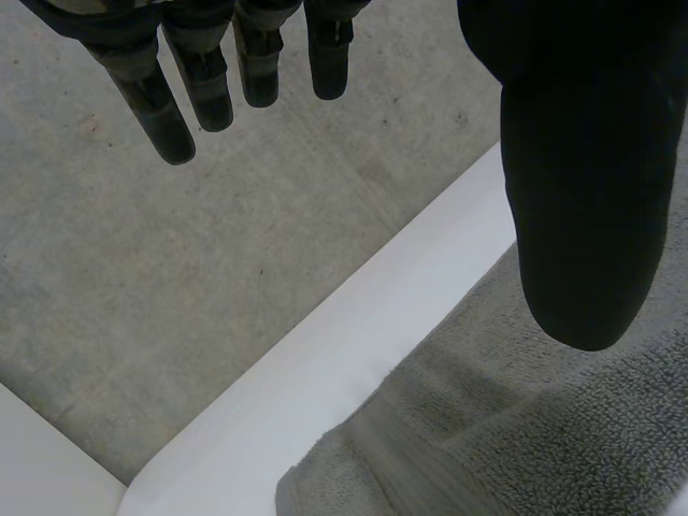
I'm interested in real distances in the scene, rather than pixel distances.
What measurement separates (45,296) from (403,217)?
53.8 centimetres

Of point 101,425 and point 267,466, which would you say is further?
point 101,425

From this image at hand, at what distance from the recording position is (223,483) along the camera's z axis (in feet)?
1.341

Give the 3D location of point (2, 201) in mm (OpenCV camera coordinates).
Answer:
(-454, -80, 555)

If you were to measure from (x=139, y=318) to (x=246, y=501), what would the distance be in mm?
356

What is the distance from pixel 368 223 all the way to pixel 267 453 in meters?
0.395

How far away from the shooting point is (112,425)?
0.613m

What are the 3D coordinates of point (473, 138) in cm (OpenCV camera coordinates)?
(22.0, -21.2, 72.1)

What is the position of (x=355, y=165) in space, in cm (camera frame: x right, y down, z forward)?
(1.6, -15.4, 67.3)

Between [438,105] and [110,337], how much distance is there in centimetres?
62.2

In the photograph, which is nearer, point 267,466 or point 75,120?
point 267,466

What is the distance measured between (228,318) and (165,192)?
20.6 cm

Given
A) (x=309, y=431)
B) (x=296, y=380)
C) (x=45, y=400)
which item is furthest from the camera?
(x=45, y=400)

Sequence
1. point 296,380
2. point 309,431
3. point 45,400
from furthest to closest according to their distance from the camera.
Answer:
1. point 45,400
2. point 296,380
3. point 309,431

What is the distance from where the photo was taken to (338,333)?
20.14 inches

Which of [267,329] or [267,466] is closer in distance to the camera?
[267,466]

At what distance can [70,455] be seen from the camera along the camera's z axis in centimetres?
56.5

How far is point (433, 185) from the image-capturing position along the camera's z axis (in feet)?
2.328

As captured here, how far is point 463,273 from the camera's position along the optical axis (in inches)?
16.30

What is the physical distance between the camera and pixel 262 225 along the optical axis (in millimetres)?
643

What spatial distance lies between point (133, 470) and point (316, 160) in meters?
0.541

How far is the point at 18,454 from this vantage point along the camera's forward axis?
50.1 centimetres

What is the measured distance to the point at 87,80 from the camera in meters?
0.567
